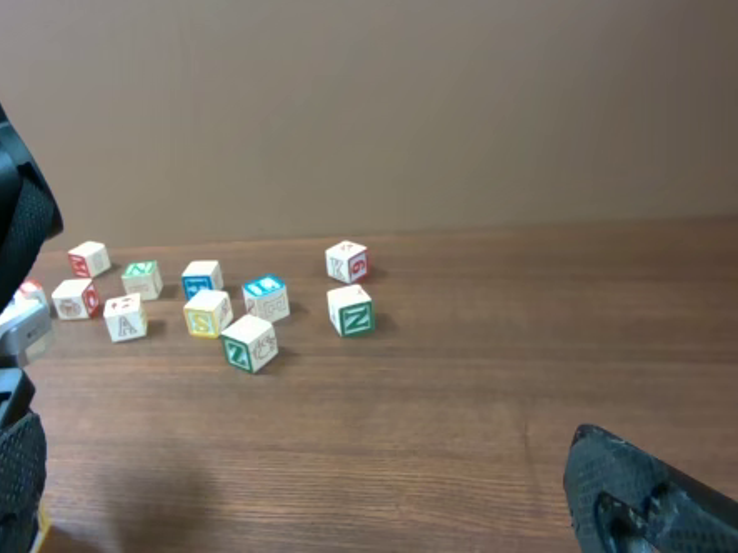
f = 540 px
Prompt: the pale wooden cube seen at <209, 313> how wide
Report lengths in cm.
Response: 4.1

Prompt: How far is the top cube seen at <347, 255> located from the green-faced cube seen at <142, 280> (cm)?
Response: 20.5

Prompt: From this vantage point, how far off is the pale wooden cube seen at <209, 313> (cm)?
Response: 46.3

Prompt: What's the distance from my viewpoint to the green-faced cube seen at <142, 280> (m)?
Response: 0.540

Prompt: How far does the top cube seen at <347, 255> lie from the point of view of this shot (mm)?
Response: 522

